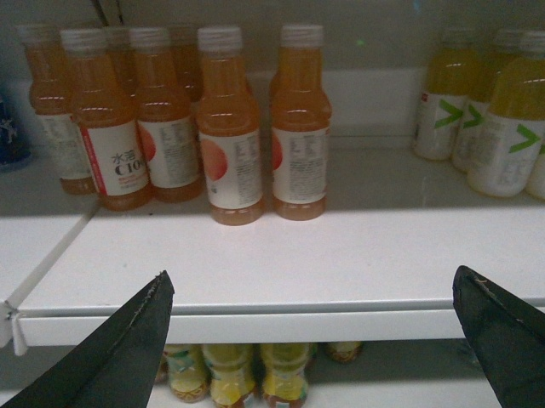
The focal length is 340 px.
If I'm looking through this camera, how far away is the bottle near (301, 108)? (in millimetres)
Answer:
It's about 338 mm away.
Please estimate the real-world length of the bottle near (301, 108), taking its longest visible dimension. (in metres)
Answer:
Roughly 0.20 m at its longest.
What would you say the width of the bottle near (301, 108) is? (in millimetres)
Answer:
Around 58 mm, I'd say.
